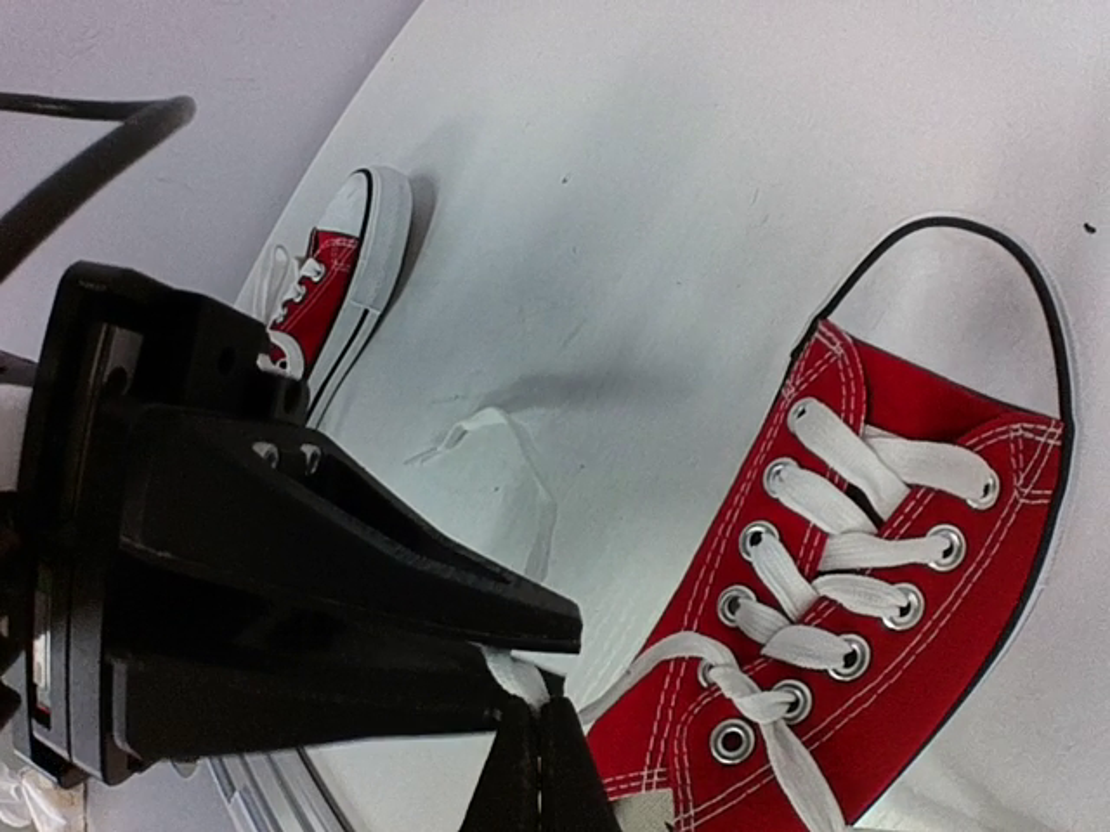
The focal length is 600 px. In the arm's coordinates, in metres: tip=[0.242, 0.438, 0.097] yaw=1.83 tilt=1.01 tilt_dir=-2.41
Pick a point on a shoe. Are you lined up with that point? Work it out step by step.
Shoe: pixel (864, 576)
Where the gripper would land if lowered vertically: (666, 695)
Error right in the picture ≈ 0.047 m
Error up in the picture ≈ 0.023 m
Picture right, in the arm's axes = (cos(yaw), sin(yaw)) = (cos(1.83), sin(1.83)) = (-0.256, 0.967)
Picture up, in the arm's axes = (-sin(yaw), cos(yaw)) = (-0.967, -0.256)
Move = error right × picture right + error up × picture up = 0.047 × (-0.256, 0.967) + 0.023 × (-0.967, -0.256) = (-0.034, 0.040) m
Target = tip + move = (0.242, 0.438) + (-0.034, 0.040) = (0.208, 0.478) m
Length of the move = √((-0.034)² + 0.040²) = 0.052 m
Lined up (within 0.02 m)? 0.052 ≥ 0.02, so no
